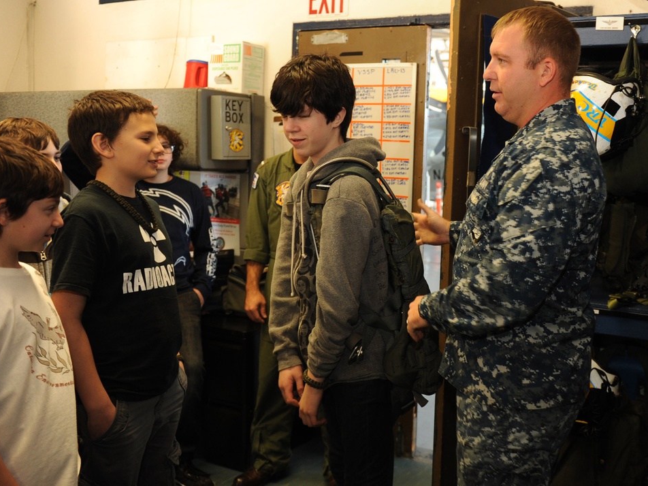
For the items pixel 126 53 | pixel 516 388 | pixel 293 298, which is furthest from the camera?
pixel 126 53

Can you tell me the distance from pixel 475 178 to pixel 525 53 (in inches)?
25.4

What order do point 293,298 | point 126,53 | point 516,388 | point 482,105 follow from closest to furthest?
point 516,388 < point 293,298 < point 482,105 < point 126,53

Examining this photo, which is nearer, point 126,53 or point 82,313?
point 82,313

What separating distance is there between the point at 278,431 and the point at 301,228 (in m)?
1.55

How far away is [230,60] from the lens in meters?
3.55

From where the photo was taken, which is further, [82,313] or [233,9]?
[233,9]

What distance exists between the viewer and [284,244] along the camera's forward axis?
1.93m

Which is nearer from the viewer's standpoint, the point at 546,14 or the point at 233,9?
the point at 546,14

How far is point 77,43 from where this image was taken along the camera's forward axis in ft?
14.1

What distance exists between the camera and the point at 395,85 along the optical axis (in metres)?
3.23

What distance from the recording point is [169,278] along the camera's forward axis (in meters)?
1.87

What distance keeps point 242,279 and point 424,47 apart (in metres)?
1.48

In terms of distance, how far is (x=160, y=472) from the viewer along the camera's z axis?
6.29 ft

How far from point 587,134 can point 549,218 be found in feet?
0.88

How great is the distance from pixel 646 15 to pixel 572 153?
1115 millimetres

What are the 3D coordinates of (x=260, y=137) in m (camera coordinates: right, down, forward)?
(-0.36, -0.60, 3.58)

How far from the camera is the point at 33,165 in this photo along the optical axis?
4.51 feet

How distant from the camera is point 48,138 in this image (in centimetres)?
224

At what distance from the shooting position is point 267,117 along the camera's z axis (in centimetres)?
360

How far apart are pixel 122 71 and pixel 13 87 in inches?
39.8

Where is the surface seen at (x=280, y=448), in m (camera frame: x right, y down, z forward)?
(-0.21, 0.97, 2.99)

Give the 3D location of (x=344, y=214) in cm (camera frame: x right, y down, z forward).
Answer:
(5, -7, 163)
